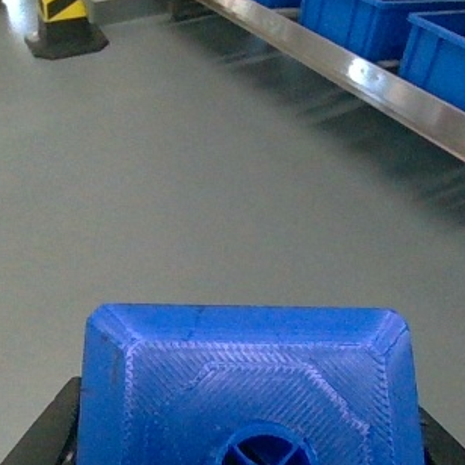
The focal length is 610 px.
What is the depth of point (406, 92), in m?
1.589
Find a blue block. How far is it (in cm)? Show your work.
Pixel: (252, 462)
Endpoints: (79, 449), (421, 449)
Span in pixels = 421 - 79 = 342 px
Real span: about 4.1 cm
Distance = focal length * real span / span in pixels = 610 * 4.1 / 342 = 7.3 cm
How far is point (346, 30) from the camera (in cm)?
176.7
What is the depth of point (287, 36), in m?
1.971
